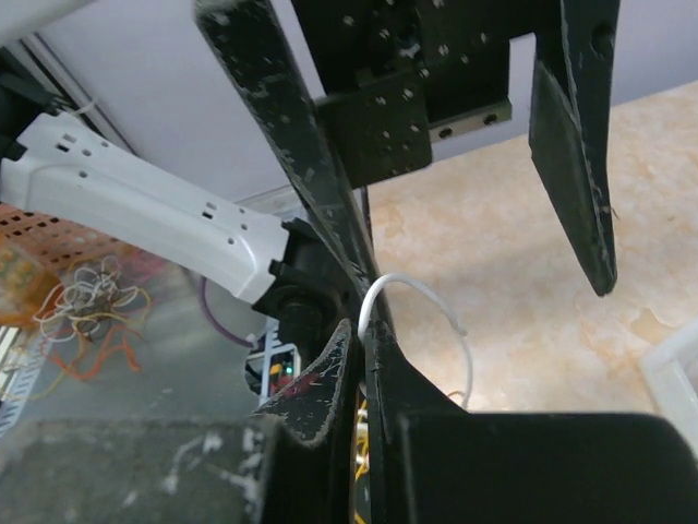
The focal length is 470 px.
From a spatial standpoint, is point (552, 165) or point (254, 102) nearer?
point (254, 102)

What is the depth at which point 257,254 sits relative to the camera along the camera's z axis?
1.246ft

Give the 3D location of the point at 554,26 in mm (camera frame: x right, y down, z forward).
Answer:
(63, -72, 140)

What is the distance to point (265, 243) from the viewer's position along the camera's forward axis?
38.7 cm

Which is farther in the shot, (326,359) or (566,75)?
(566,75)

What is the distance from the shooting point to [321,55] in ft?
0.550

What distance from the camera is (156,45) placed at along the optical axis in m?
0.581

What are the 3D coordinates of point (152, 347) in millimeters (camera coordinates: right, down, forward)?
(-245, 107, 603)

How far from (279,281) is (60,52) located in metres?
0.437

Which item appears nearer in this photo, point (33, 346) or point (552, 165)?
point (552, 165)

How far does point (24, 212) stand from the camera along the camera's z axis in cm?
70.2

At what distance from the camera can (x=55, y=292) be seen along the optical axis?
70.2cm

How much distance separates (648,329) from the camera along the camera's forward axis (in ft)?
1.299

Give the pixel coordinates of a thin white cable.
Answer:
(431, 295)

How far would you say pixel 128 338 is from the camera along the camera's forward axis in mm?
625

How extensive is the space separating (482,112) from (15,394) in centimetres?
70.2

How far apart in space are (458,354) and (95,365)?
45.9 centimetres

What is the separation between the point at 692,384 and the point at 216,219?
38.9 cm
